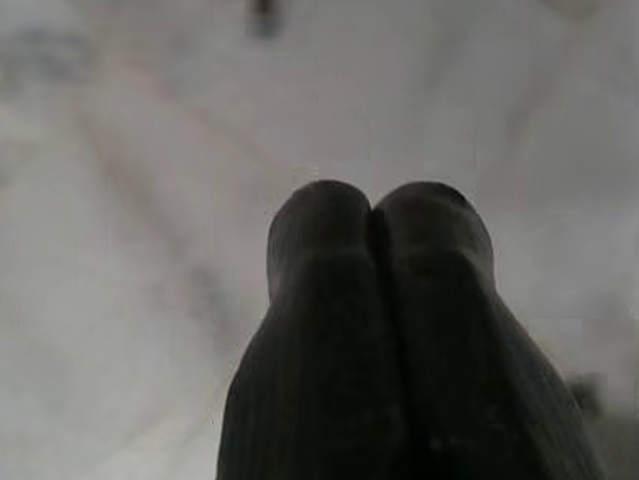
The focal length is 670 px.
Is distance camera to pixel (56,334) smaller than 2 m? yes
For this image, determine the depth of pixel (15,115). Give it in m. ~0.653 m
How far away from the viewer does pixel (598,239) sit, in m? ~0.596 m
Taking depth into account, what's the distance between pixel (110,209) and pixel (449,173), in m? ~0.322 m
I need to know: is pixel (110,209) over 1.4 m from the camera? no
how far apart pixel (598,239) and pixel (56,334)
Give it in m. ~0.511 m
